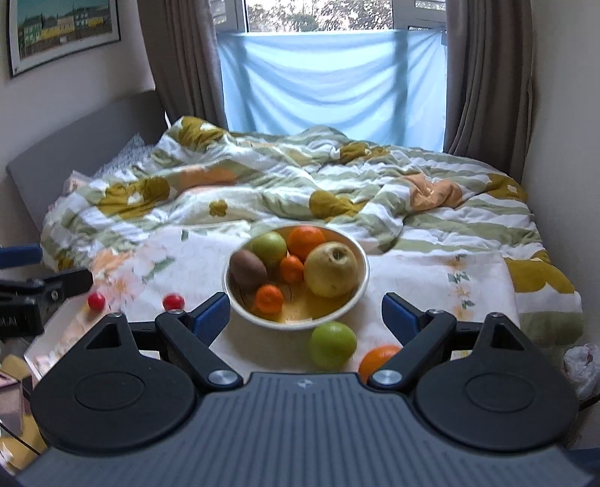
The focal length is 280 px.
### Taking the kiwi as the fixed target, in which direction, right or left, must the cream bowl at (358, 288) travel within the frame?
Left

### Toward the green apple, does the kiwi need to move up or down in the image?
Down

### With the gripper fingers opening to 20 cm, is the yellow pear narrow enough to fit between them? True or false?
True

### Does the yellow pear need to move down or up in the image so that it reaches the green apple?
Down

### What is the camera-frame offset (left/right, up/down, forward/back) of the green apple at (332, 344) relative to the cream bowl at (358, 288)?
Left 3.9 cm, down 4.3 cm, back 7.4 cm

